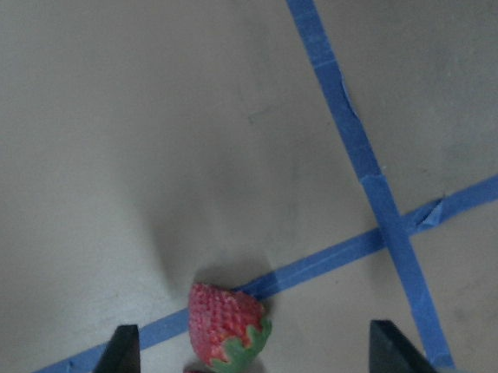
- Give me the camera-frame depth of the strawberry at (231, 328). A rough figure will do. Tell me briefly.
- Maybe 15 cm.
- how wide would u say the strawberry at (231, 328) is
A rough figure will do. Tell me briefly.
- About 3 cm.
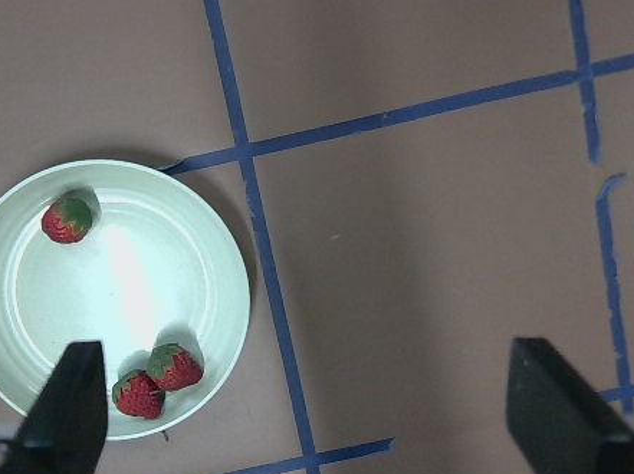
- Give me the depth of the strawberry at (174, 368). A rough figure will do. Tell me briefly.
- Maybe 46 cm.
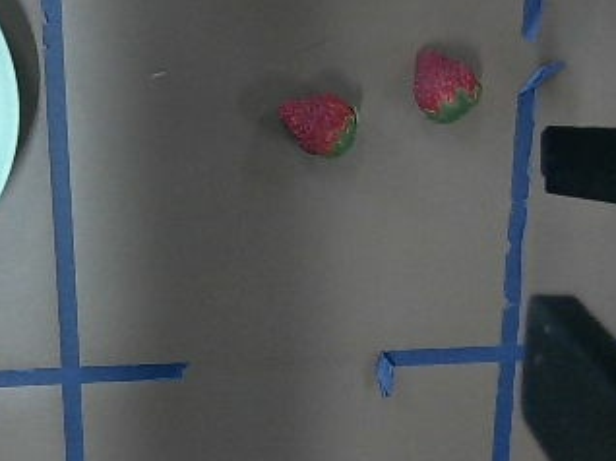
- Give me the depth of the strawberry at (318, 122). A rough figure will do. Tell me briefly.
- Maybe 43 cm.
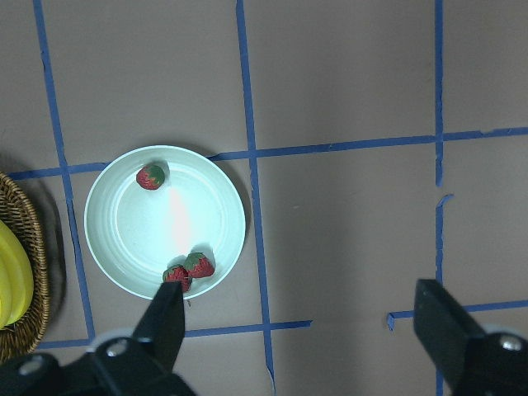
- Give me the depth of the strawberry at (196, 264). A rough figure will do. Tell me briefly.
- Maybe 48 cm.
